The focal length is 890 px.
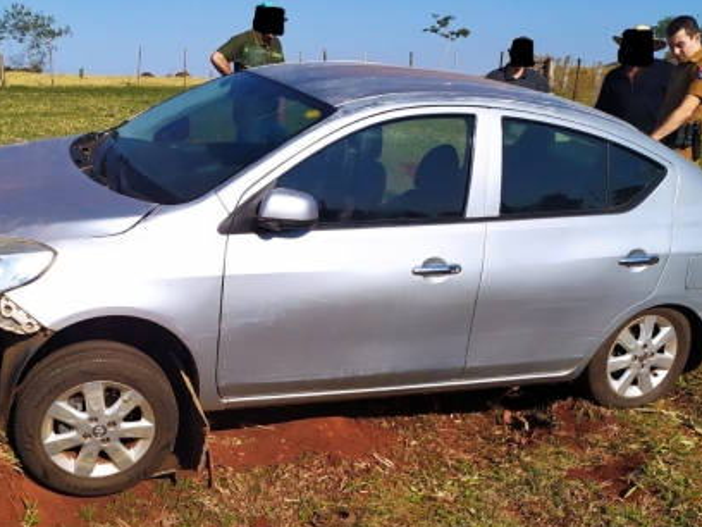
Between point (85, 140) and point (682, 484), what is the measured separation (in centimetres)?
352

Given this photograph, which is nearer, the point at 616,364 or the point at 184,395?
the point at 184,395

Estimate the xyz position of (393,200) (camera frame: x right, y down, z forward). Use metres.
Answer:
(0.18, -0.28, 3.95)

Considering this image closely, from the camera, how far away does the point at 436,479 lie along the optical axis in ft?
13.5

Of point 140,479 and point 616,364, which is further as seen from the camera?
point 616,364

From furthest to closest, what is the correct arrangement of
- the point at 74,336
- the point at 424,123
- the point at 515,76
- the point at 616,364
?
the point at 515,76, the point at 616,364, the point at 424,123, the point at 74,336

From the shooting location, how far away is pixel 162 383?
11.5ft

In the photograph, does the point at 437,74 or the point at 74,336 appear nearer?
the point at 74,336

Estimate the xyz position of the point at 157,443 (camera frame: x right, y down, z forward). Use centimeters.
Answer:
(-80, 74, 357)

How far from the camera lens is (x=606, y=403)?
4846 millimetres

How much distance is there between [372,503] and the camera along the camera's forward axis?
385cm

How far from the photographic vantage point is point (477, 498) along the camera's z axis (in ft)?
13.1

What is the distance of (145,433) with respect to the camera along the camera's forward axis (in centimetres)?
353

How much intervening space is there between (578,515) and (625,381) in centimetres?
114

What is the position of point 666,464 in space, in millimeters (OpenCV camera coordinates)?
(1512, 968, 4421)

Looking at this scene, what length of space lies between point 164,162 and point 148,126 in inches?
23.7

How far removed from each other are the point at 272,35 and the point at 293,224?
5082mm

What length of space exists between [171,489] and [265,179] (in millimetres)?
1374

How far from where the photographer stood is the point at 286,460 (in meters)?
4.11

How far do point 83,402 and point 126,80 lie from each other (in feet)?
143

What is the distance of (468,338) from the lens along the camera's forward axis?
164 inches

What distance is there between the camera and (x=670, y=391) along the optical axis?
5.31 metres

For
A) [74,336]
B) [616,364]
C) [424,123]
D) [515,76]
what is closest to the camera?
[74,336]
